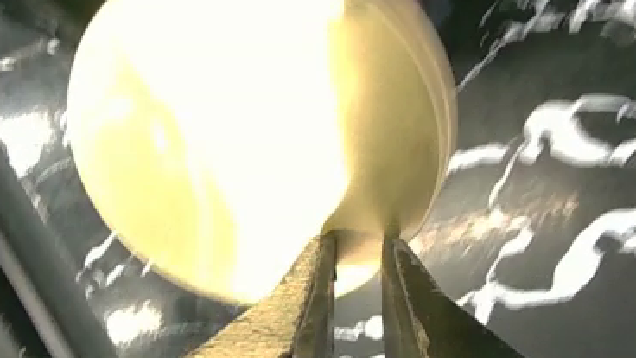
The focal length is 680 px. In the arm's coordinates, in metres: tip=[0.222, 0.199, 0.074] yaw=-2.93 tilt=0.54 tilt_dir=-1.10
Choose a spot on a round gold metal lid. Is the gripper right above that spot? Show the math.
Round gold metal lid: pixel (260, 102)
Spot straight below the gripper: (356, 248)
Error right in the picture ≈ -0.020 m
Error up in the picture ≈ 0.033 m
Picture right, in the arm's axes = (cos(yaw), sin(yaw)) = (cos(-2.93), sin(-2.93)) = (-0.978, -0.210)
Picture up, in the arm's axes = (-sin(yaw), cos(yaw)) = (0.210, -0.978)
Move = error right · picture right + error up · picture up = -0.020 · (-0.978, -0.210) + 0.033 · (0.210, -0.978) = (0.026, -0.028) m
New position = tip + move = (0.222, 0.199) + (0.026, -0.028) = (0.248, 0.171) m
Length of the move = √(0.026² + (-0.028)²) = 0.038 m
Lined up (within 0.02 m)? 0.038 ≥ 0.02, so no
